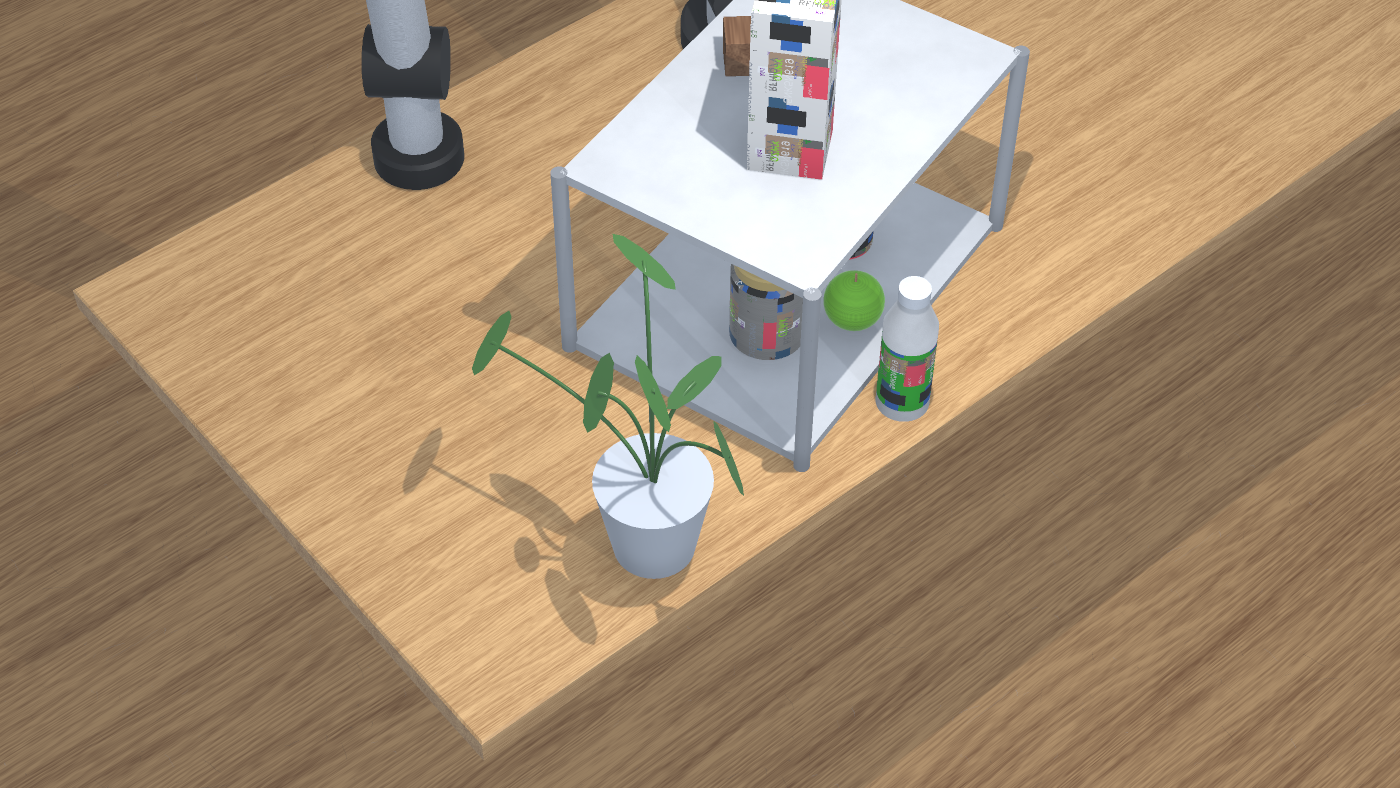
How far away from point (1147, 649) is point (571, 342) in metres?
0.949

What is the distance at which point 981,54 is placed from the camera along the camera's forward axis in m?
2.094

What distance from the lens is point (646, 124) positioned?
6.659 feet

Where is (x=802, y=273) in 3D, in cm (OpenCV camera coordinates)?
(8.9, -10.4, 190.9)

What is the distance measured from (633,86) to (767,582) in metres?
0.695

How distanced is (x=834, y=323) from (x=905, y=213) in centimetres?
18.8

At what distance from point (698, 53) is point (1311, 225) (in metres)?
1.406

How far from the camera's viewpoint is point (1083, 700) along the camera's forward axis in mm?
2663

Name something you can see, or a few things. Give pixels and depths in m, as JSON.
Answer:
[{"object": "block", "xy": [736, 45], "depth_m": 2.043}, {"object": "bottle", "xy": [907, 352], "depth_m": 2.034}]

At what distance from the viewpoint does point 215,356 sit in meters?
2.160

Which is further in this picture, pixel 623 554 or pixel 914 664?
pixel 914 664

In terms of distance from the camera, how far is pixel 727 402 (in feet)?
6.925

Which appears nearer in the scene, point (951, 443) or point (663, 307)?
point (663, 307)

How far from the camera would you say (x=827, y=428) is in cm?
209.3

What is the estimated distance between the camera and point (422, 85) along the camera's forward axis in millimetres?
2208

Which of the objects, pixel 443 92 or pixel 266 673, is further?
pixel 266 673

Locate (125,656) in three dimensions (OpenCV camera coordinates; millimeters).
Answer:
(-704, 321, 2699)

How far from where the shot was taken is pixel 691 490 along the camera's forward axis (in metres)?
1.933
